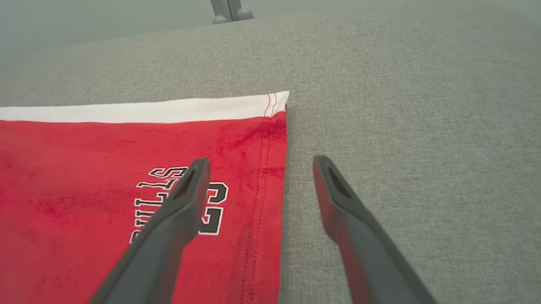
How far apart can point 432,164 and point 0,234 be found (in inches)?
11.19

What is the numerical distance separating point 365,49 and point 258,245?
8.49 inches

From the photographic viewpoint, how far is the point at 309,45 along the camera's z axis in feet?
0.879

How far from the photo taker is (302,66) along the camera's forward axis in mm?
245

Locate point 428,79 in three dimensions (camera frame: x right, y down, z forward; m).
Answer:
(0.133, -0.061, 0.222)

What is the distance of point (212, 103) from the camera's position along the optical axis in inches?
7.70

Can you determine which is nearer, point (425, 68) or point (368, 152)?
point (368, 152)

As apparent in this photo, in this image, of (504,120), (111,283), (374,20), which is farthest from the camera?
(374,20)

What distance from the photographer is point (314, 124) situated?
201 mm

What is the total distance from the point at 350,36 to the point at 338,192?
23.8cm

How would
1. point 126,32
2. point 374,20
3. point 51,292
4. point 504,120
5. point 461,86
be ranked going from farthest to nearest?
1. point 126,32
2. point 374,20
3. point 461,86
4. point 504,120
5. point 51,292

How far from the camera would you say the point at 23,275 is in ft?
0.454

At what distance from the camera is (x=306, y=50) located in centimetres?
26.2

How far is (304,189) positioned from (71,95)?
265 millimetres

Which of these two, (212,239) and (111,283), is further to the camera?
(212,239)

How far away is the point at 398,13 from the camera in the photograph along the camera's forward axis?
0.295m

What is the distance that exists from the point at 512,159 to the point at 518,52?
138 millimetres

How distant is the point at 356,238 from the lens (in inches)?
2.86

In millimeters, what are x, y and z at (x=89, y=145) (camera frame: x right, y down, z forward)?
(-138, -5, 187)

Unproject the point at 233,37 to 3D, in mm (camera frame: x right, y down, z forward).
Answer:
(-43, -136, 299)

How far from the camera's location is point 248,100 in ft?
0.635

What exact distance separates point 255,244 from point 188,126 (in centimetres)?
10.0

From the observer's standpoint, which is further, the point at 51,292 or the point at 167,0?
the point at 167,0
